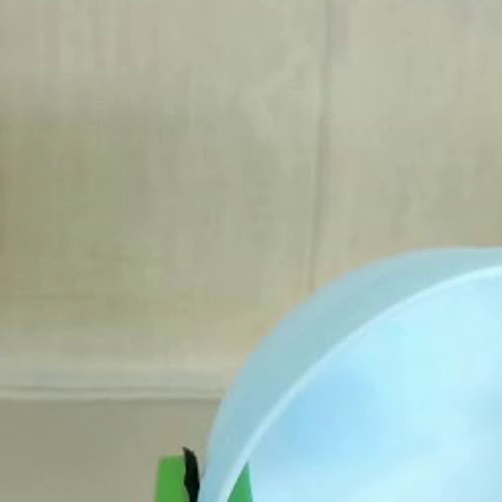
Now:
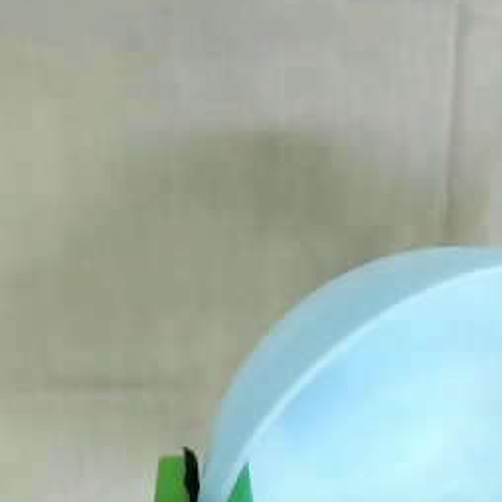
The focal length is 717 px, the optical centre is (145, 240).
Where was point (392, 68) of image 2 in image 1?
out of view
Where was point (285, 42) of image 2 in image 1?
out of view
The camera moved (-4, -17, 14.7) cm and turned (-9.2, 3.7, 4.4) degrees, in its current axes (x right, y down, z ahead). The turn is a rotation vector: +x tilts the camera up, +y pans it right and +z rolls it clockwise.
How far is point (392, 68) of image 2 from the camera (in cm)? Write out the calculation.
In image 1: out of view, so can't triangulate
Estimated depth ≈ 19.5 cm
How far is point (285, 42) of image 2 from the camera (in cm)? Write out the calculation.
In image 1: out of view, so can't triangulate
Estimated depth ≈ 18.6 cm
